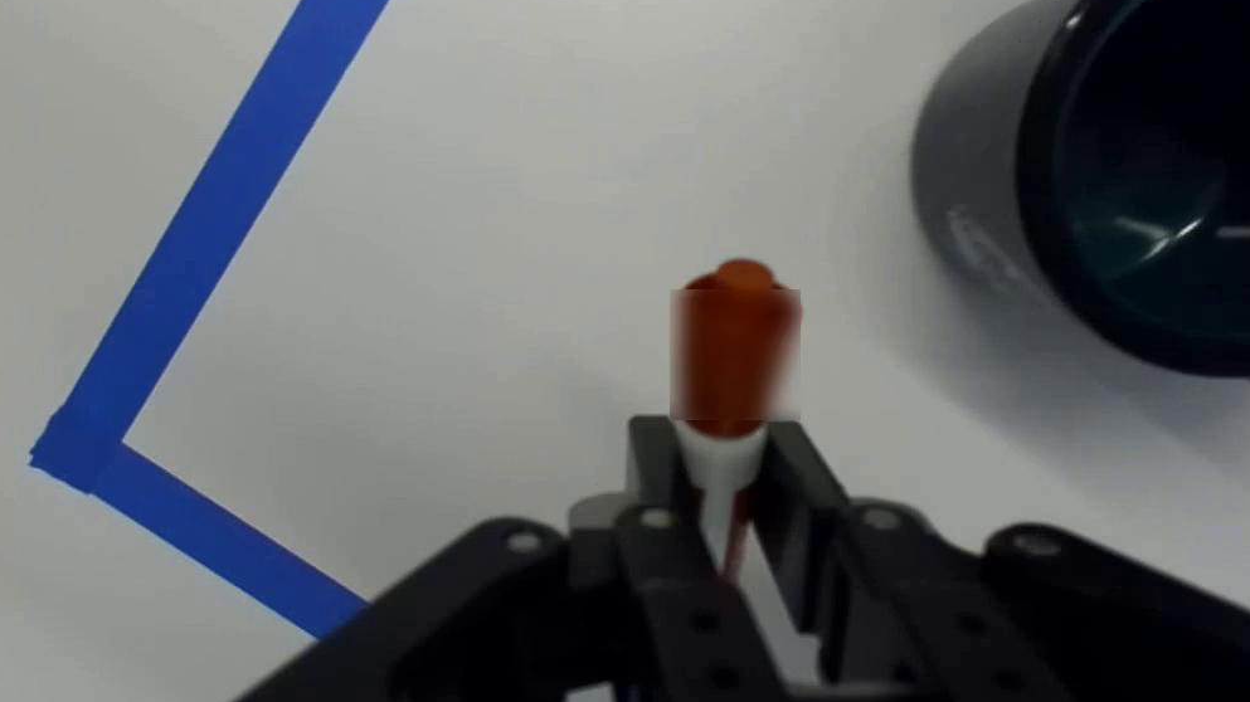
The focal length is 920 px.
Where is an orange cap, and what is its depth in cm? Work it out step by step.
Pixel: (735, 303)
Endpoints: (732, 435), (741, 259)
Size in pixels = sqrt((741 - 732)^2 + (435 - 259)^2) = 176 px
Actual size ≈ 3.0 cm
Distance from the camera = focal length * actual size / size in pixels = 920 * 3.0 / 176 = 15.7 cm
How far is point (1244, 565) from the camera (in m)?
0.303
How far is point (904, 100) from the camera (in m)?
0.283
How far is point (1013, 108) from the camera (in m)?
0.206
